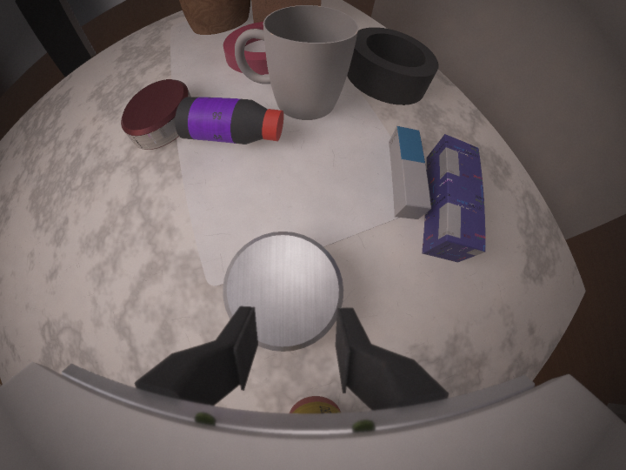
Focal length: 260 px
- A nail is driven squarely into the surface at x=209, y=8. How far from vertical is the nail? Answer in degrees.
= 87
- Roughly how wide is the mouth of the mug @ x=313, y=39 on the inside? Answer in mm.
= 80
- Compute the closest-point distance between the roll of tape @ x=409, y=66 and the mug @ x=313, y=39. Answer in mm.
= 27
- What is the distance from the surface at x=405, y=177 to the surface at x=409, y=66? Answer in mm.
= 203
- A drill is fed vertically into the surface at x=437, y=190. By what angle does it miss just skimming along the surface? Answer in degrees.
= 0
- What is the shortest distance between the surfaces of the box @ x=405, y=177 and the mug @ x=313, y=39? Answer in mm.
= 66
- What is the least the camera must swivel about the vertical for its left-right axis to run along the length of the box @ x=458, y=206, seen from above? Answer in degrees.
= 77
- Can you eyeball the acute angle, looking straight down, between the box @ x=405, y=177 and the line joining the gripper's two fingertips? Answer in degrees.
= 86
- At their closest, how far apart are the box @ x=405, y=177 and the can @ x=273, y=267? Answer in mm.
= 77
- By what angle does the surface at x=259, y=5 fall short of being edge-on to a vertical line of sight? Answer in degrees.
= 0
